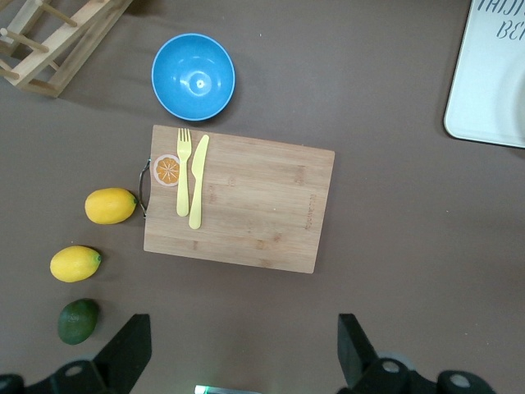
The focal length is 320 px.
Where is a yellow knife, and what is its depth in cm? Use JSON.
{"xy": [198, 166], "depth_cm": 57.5}
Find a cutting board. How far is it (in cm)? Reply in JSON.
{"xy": [265, 188], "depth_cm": 58.7}
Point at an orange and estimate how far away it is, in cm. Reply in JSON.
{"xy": [166, 163], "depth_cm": 57.3}
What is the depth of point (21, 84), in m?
0.48
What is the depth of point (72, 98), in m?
0.57
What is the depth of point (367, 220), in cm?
61.2
